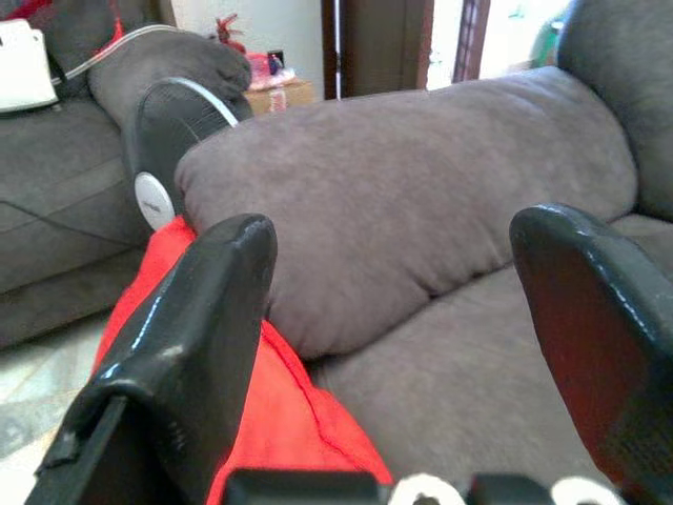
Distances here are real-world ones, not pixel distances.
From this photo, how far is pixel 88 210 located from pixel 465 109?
2.248 ft

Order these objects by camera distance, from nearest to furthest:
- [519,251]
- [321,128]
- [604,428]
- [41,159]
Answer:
[604,428]
[519,251]
[321,128]
[41,159]

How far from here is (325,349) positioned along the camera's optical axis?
0.36 metres

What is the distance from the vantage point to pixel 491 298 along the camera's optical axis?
1.344ft

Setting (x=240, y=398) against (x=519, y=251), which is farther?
(x=519, y=251)

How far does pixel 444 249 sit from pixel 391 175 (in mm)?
87

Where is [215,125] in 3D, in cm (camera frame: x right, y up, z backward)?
(-17.0, 17.2, -61.3)

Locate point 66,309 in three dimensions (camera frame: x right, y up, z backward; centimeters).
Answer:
(-55.5, -13.6, -88.4)

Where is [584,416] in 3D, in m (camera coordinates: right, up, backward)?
(0.045, -0.030, -0.074)

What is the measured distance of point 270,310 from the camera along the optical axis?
0.35 metres

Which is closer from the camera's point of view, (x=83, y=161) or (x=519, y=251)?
(x=519, y=251)

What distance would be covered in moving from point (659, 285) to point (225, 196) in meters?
0.35

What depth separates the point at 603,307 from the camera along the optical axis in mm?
68

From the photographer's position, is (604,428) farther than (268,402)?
No

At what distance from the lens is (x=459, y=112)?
495mm

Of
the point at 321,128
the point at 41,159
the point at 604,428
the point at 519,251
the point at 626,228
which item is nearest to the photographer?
the point at 604,428

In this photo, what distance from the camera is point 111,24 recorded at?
1.10m

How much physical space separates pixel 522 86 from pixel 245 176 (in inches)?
17.21

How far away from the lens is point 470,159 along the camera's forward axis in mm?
448

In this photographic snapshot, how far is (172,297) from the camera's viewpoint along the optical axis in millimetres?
64

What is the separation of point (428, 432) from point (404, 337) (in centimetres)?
8.9

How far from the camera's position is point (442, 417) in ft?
1.05
